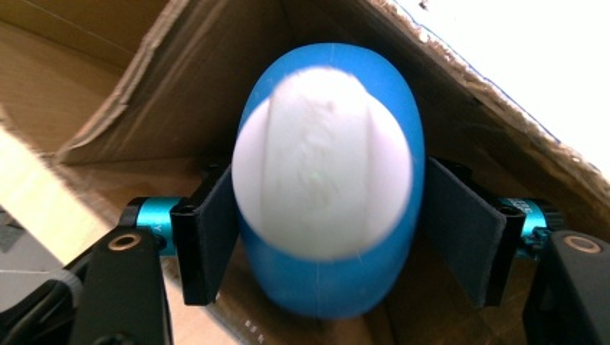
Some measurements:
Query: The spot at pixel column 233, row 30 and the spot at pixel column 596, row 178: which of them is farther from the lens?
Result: the spot at pixel column 233, row 30
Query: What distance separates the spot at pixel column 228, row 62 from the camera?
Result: approximately 5 inches
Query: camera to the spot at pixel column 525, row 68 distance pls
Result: approximately 9 inches
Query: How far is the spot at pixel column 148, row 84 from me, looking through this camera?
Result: approximately 4 inches
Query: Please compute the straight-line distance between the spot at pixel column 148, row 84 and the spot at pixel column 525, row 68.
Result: approximately 10 inches
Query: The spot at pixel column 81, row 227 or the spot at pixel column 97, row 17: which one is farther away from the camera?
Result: the spot at pixel column 81, row 227
